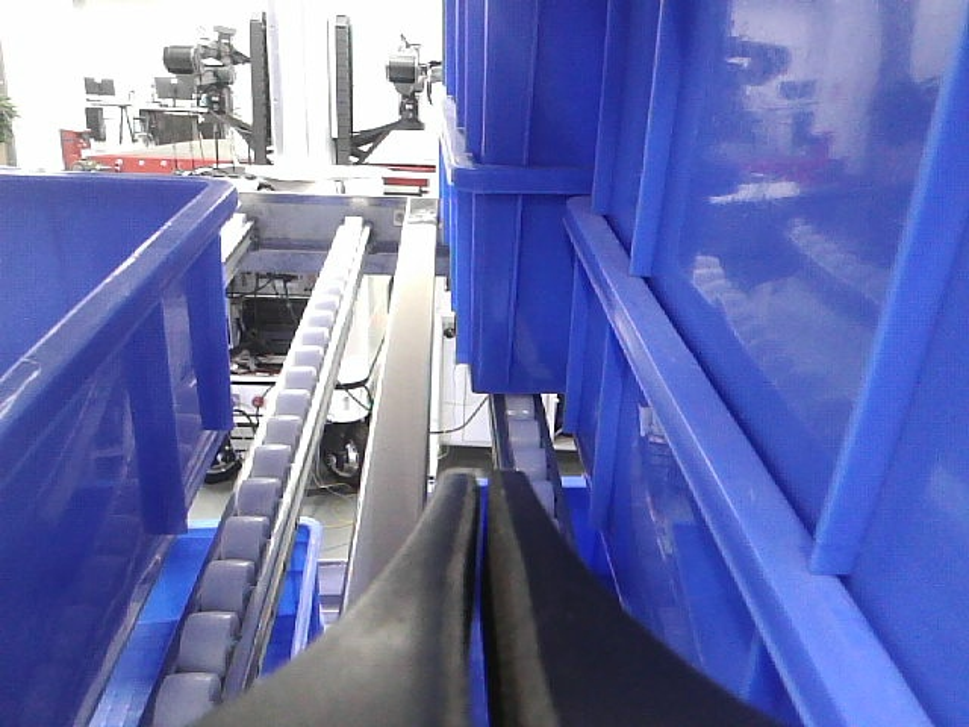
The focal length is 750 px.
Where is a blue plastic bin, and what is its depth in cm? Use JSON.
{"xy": [115, 408], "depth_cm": 32.2}
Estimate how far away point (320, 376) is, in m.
0.608
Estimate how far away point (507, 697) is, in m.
0.071
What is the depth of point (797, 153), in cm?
20.7
